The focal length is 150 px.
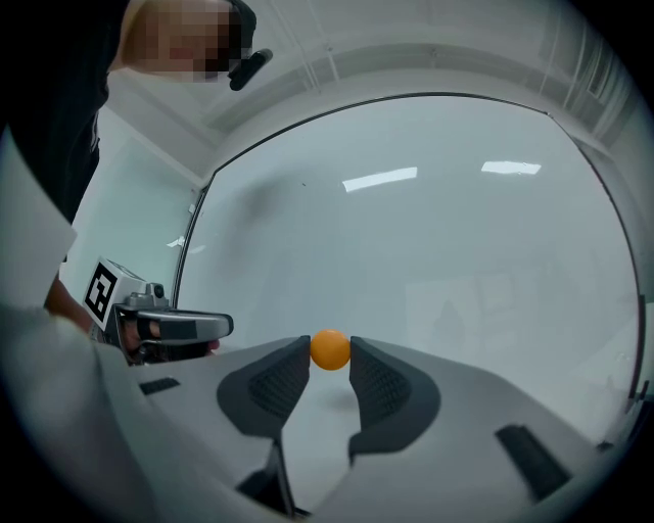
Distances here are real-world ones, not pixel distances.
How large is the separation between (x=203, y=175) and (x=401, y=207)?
2.261 metres

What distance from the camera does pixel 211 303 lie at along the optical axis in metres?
0.261

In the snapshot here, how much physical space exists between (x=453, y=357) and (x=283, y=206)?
0.311m

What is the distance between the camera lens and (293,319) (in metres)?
0.189

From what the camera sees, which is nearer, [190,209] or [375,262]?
[375,262]

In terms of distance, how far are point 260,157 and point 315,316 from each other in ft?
1.375

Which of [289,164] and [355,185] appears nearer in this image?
[355,185]

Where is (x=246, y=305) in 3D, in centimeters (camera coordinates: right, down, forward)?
(-13.0, 7.2, 22.4)

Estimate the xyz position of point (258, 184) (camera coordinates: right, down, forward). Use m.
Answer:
(-0.158, -0.171, 0.309)

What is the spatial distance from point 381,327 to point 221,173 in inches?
25.22

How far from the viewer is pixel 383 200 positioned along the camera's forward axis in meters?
0.191

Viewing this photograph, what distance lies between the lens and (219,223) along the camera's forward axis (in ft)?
1.075

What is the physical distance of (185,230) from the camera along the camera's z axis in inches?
45.95

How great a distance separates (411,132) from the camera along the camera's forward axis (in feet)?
0.681

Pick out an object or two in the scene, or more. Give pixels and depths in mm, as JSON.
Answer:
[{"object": "whiteboard", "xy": [460, 234], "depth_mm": 145}, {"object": "small orange magnet", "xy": [329, 348], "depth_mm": 97}]

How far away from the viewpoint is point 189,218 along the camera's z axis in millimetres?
1200

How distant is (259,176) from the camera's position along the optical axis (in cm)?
31.9

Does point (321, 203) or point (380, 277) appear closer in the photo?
point (380, 277)
